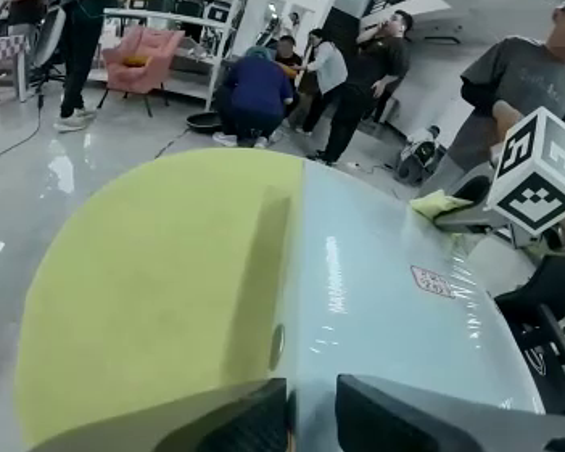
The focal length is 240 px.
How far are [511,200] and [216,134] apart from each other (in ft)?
7.831

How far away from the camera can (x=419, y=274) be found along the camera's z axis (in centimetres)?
15.9

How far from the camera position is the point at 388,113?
5646 mm

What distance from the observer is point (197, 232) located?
226 mm

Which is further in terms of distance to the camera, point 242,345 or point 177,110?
point 177,110

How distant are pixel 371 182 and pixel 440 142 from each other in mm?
2303

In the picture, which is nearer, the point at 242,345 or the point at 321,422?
the point at 321,422

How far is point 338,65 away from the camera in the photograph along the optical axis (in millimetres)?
2739

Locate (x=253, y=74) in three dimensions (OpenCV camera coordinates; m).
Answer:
(-0.259, -1.279, 1.930)

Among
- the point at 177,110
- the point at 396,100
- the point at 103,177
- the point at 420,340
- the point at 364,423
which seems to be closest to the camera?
the point at 364,423

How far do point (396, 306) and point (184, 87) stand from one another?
343.7 cm

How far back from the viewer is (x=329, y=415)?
8.7cm

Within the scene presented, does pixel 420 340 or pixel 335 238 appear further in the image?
pixel 335 238

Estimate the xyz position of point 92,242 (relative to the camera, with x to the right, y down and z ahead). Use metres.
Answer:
(-0.157, 0.009, 0.177)

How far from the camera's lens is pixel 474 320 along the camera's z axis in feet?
0.452

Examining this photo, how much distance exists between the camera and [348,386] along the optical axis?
0.081m

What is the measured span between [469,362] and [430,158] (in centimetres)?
389.5

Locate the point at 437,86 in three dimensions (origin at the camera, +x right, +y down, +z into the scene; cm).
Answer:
(301.2, -294.8, 409.1)

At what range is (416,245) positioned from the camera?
192 millimetres

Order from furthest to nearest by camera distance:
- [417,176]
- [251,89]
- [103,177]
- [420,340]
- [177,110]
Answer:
[417,176] > [177,110] > [251,89] > [103,177] > [420,340]

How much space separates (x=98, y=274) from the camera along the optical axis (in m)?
0.159

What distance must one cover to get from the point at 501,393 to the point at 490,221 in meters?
0.178

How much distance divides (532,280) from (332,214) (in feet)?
3.395
